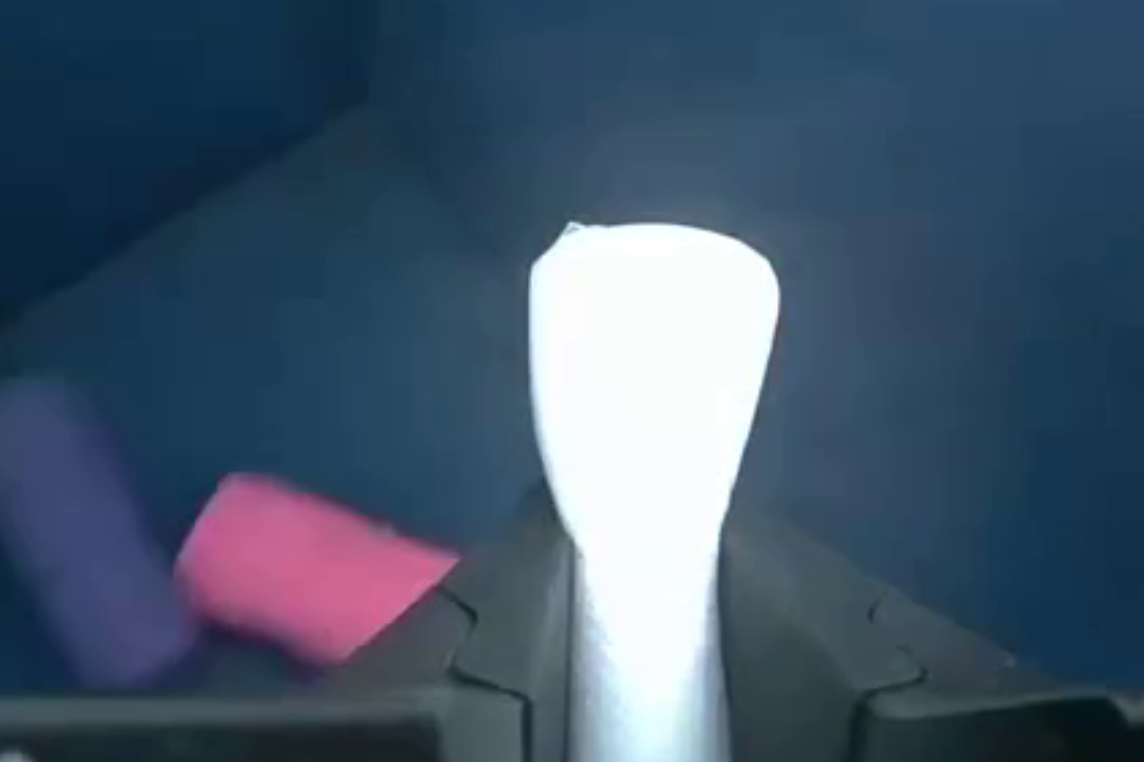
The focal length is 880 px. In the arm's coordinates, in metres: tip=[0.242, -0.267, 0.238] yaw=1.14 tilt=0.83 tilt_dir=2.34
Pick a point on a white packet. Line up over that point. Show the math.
White packet: pixel (651, 381)
Going straight down, the gripper lands at: (629, 506)
Error right in the image ≈ -0.006 m, after correcting for the viewing angle (in raw pixels, the point is right of the landing spot)
Error up in the image ≈ 0.009 m
Image right, in the arm's axes = (cos(yaw), sin(yaw)) = (cos(1.14), sin(1.14)) = (0.418, 0.909)
Image up, in the arm's axes = (-sin(yaw), cos(yaw)) = (-0.909, 0.418)
Move = error right · image right + error up · image up = -0.006 · (0.418, 0.909) + 0.009 · (-0.909, 0.418) = (-0.011, -0.002) m
Target = tip + move = (0.242, -0.267) + (-0.011, -0.002) = (0.231, -0.269) m
Distance to move = √((-0.011)² + (-0.002)²) = 0.011 m
Lined up before the move (within 0.02 m)? 0.011 < 0.02, so yes
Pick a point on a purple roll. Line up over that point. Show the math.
Purple roll: pixel (82, 530)
Going straight down, the gripper lands at: (629, 506)
Error right in the image ≈ -0.084 m
Error up in the image ≈ 0.031 m, after correcting for the viewing angle (in raw pixels, the point is below the landing spot)
Image right, in the arm's axes = (cos(yaw), sin(yaw)) = (cos(1.14), sin(1.14)) = (0.418, 0.909)
Image up, in the arm's axes = (-sin(yaw), cos(yaw)) = (-0.909, 0.418)
Move = error right · image right + error up · image up = -0.084 · (0.418, 0.909) + 0.031 · (-0.909, 0.418) = (-0.063, -0.063) m
Target = tip + move = (0.242, -0.267) + (-0.063, -0.063) = (0.179, -0.330) m
Distance to move = √((-0.063)² + (-0.063)²) = 0.089 m
Lined up before the move (within 0.02 m)? 0.089 ≥ 0.02, so no
